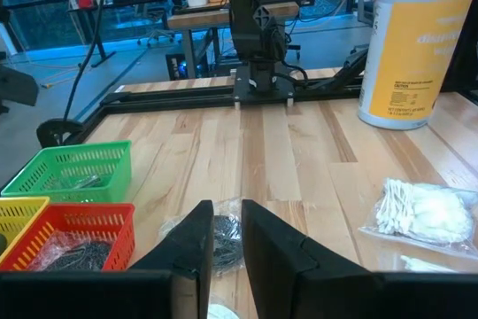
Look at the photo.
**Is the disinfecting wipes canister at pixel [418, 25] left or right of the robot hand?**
right

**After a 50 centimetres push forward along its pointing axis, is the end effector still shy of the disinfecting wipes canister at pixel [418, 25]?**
No.

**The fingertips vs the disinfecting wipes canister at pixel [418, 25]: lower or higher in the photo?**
Lower.

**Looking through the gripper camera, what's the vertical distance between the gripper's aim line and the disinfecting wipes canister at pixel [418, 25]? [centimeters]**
up: 9.7

